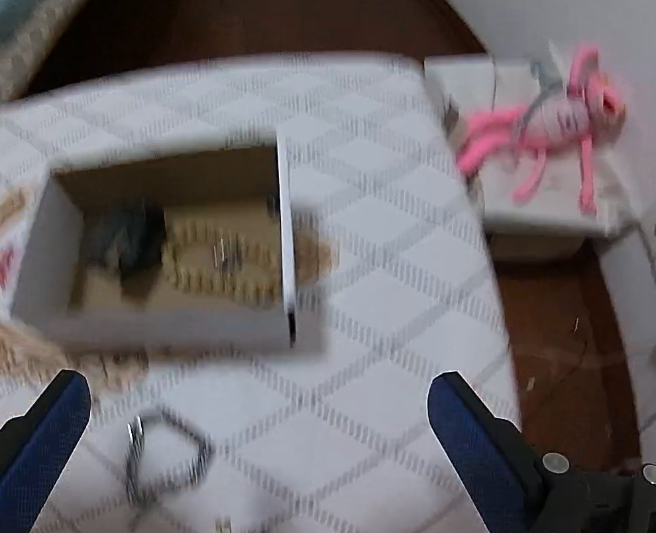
<question>how far apart the surface at x=499, y=119 and the surface at x=354, y=254
Measure in centimetres. A rough figure will do.</question>
<answer>56 cm</answer>
<question>Please tell me whether the surface at x=354, y=254 or the surface at x=207, y=463 is farther from the camera.</question>
<answer>the surface at x=354, y=254</answer>
<question>Which of the surface at x=181, y=54 and the surface at x=499, y=119 is at the greater distance from the camera?</question>
<answer>the surface at x=181, y=54</answer>
<question>I need to know which of the surface at x=241, y=5 and the surface at x=238, y=368 is farther from the camera.</question>
<answer>the surface at x=241, y=5</answer>
<question>Tell me the distance from the viewpoint to the surface at x=374, y=235. Measure in centimetres. A rough figure will do.</question>
<answer>30 cm</answer>
<question>Now find how far the surface at x=238, y=368 is from the surface at x=241, y=5. Measure in centimetres. A rough figure will do.</question>
<answer>143 cm</answer>
